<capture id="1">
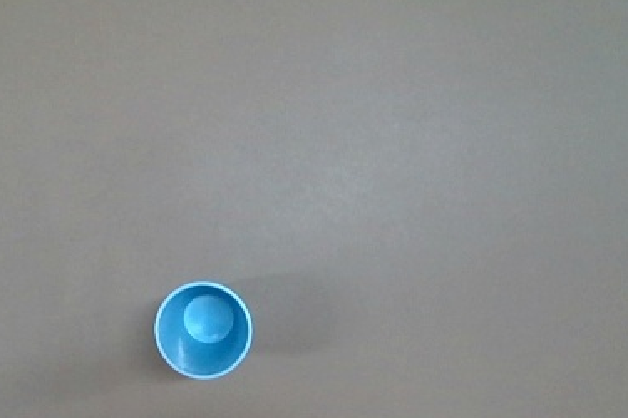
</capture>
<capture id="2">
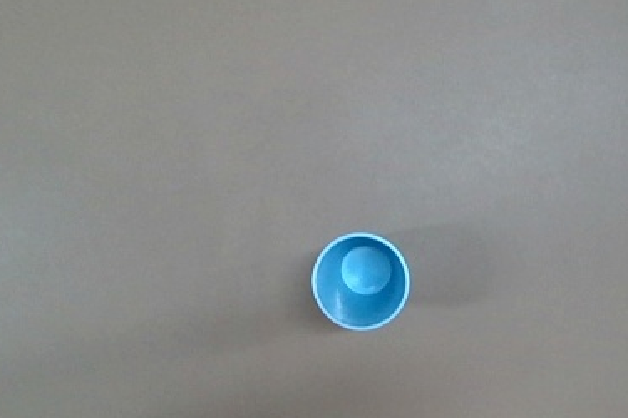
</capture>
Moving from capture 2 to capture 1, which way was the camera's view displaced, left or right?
right
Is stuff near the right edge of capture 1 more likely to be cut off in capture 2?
yes
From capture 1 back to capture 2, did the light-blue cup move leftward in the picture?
no
